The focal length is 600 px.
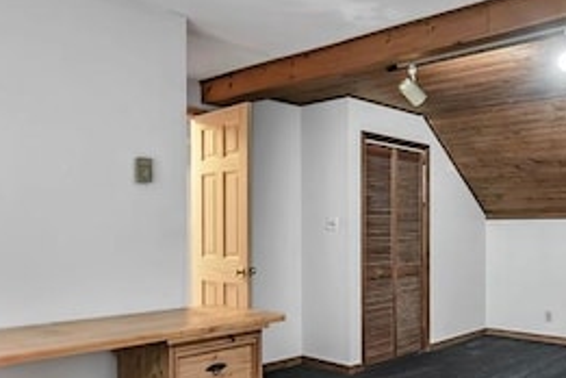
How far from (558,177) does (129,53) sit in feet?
13.1

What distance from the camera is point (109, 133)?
3.14m

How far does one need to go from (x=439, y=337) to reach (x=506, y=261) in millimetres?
1273

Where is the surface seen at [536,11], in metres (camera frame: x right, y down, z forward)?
(1.28, -0.88, 2.92)

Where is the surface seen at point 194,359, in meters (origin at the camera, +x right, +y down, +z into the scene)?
(-0.37, 0.75, 2.66)

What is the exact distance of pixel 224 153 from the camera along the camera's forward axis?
4.51m

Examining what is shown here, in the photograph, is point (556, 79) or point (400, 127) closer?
point (556, 79)

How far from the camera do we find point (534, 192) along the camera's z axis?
5726 millimetres

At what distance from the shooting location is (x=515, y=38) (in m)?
3.17

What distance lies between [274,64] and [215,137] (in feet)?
2.35

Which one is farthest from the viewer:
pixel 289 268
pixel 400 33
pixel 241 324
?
pixel 289 268

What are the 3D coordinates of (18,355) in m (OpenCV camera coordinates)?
(-0.87, 0.57, 2.14)

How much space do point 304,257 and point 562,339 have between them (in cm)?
290

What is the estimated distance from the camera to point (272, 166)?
5251 millimetres

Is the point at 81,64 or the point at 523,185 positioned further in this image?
the point at 523,185

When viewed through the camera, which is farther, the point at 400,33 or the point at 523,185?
the point at 523,185

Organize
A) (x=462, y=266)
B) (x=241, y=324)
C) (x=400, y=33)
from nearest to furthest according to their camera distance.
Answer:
(x=241, y=324) < (x=400, y=33) < (x=462, y=266)

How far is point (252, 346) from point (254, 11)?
1770mm

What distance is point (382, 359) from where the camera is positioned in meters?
5.10

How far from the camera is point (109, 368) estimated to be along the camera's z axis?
303cm

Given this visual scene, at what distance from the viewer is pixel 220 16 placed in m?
3.44

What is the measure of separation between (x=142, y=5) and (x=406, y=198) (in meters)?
3.08

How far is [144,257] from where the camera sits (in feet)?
10.6
